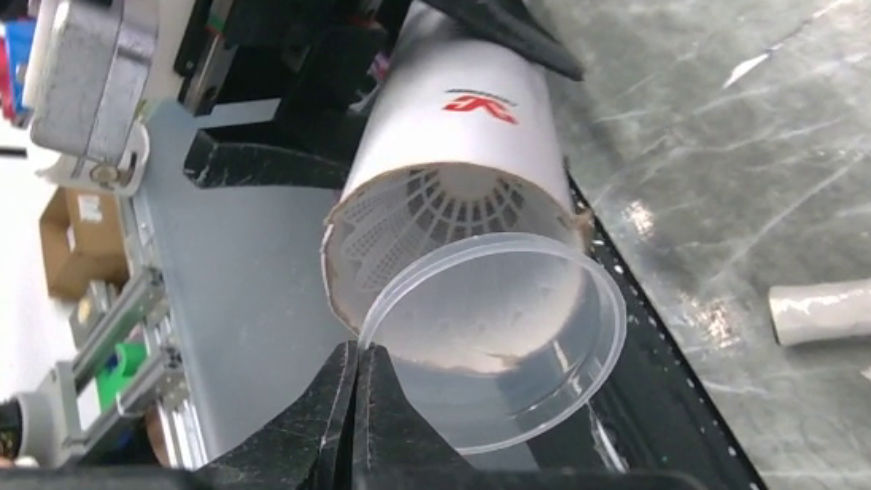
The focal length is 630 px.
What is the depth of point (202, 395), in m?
0.726
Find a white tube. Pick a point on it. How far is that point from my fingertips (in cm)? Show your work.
Where the fingertips would meet: pixel (361, 358), depth ≈ 14.9 cm
White tube: pixel (828, 311), depth ≈ 29.5 cm
Forward = object depth - fingertip depth = 29.5 - 14.9 = 14.6 cm
Right of the fingertips ≈ 21.8 cm
Down from the fingertips ≈ -0.4 cm
Total distance = √(forward² + right² + down²) = √(14.6² + 21.8² + (-0.4)²) = 26.2 cm
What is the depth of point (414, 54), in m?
0.218
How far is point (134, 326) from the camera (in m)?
0.848
